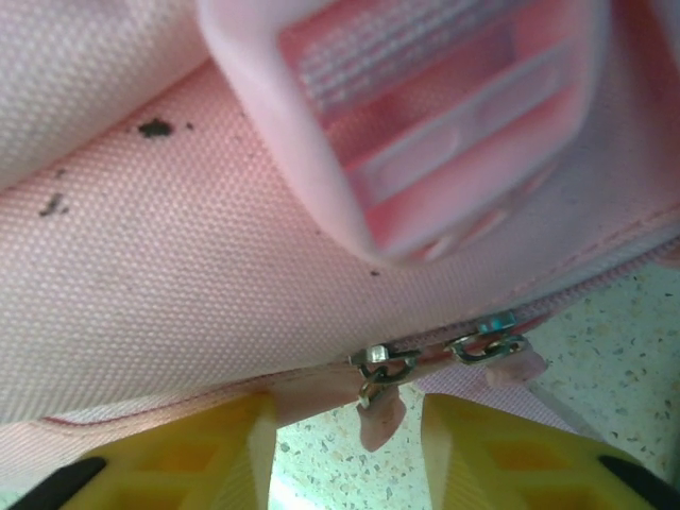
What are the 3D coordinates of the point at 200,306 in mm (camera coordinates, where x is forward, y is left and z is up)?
(52, 18, -6)

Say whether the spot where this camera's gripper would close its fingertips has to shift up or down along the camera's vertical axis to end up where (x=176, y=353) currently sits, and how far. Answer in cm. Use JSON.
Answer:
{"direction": "up", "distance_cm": 2.2}

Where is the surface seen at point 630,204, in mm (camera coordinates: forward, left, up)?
(71, -50, 9)

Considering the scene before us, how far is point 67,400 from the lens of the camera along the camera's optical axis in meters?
0.057

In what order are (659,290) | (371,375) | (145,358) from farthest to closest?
(659,290) → (371,375) → (145,358)

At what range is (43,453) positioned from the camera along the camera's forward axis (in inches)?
3.66

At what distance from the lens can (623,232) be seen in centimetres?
7.3

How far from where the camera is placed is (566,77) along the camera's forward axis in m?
0.054

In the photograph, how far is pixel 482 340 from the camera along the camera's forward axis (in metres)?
0.089

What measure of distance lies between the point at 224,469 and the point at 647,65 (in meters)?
0.087

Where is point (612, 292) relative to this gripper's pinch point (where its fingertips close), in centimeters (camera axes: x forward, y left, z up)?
(5.2, -9.4, 2.3)

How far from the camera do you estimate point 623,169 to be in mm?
68

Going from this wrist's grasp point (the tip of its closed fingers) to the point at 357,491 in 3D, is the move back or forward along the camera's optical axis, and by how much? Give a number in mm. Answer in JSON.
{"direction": "forward", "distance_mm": 61}

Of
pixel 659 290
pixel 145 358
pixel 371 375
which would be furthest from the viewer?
pixel 659 290

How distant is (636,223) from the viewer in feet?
0.240

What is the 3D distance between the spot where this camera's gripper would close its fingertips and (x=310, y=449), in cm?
7.7

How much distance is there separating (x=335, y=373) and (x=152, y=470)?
0.045 m

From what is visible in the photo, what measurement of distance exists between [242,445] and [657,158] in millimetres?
83

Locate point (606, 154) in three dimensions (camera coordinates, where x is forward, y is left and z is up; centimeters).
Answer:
(6.6, -4.2, 1.7)

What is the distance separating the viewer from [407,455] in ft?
0.501

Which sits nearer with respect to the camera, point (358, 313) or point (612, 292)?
point (358, 313)

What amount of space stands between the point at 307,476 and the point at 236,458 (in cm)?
10.6

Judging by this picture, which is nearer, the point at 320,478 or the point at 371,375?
the point at 371,375

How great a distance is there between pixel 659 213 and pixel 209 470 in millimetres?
86

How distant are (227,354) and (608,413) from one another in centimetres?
14.5

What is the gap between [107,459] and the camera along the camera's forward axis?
0.063m

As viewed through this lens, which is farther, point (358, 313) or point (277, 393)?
point (277, 393)
